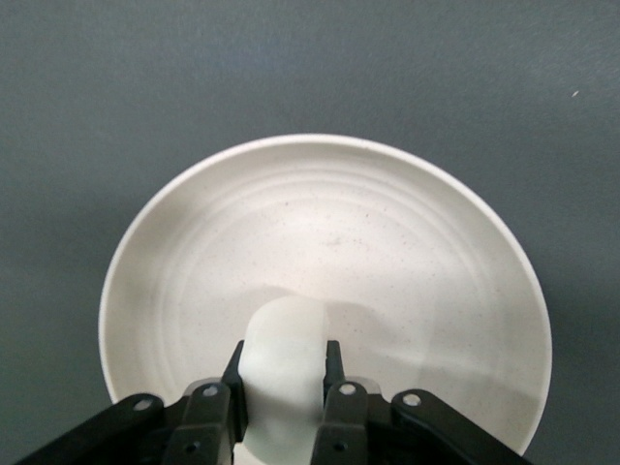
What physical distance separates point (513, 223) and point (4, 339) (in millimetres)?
278

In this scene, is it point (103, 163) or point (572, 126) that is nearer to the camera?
point (572, 126)

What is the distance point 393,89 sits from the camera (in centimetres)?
16.3

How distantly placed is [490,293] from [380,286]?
49mm

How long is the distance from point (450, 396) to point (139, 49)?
221 millimetres

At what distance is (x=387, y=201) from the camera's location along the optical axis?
0.165m

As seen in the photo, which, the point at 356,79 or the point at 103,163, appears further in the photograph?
the point at 103,163

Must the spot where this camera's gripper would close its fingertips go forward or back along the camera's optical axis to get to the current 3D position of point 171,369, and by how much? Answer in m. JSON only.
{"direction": "forward", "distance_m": 0.024}

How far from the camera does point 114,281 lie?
16.8cm

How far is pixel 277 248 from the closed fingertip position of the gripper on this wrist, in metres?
0.059

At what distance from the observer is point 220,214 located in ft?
0.566

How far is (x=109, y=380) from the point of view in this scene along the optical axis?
17.6 centimetres

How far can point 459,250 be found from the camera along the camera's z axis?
165 millimetres

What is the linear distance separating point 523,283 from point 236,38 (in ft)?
0.533

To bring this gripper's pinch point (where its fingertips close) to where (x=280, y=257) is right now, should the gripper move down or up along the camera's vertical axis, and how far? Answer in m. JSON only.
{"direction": "up", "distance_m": 0.052}

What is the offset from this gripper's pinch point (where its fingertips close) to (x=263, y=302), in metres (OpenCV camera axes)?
(-0.014, -0.030, 0.021)

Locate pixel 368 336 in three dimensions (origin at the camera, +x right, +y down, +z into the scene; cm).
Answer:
(2.7, 4.9, 18.4)

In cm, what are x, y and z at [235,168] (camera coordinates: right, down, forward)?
(-3.2, -2.9, 15.8)

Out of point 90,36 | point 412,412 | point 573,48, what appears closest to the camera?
point 412,412

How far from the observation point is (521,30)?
15.3 cm

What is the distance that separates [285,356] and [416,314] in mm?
76

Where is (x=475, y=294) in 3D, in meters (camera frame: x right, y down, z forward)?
(0.073, 0.026, 0.169)

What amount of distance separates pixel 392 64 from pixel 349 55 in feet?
0.063

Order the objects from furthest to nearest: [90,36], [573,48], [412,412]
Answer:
[90,36] > [573,48] > [412,412]

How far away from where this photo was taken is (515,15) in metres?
0.152

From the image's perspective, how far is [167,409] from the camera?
0.117m
